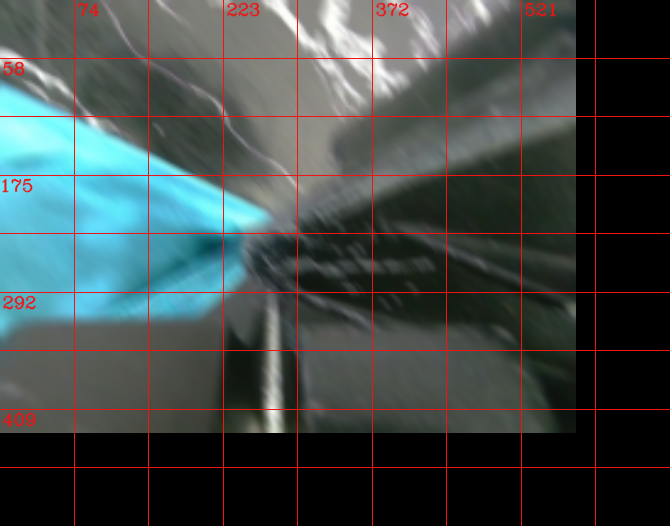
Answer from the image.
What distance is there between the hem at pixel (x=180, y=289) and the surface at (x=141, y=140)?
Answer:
6.0 cm.
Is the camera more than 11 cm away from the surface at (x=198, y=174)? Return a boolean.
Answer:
True
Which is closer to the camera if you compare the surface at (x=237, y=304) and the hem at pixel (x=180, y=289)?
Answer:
The surface at (x=237, y=304).
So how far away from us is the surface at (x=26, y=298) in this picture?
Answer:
12.5 cm.
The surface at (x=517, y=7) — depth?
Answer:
9.2 cm.
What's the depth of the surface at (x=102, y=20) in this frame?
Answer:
13.7 cm.
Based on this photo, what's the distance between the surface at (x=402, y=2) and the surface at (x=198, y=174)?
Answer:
16.1 cm.
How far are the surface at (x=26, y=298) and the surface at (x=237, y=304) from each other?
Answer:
8.4 cm.
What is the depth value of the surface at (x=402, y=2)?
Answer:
21.8 cm.
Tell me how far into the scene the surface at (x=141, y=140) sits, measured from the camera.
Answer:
14.6 cm.
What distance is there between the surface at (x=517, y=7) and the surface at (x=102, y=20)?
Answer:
13.5 cm.
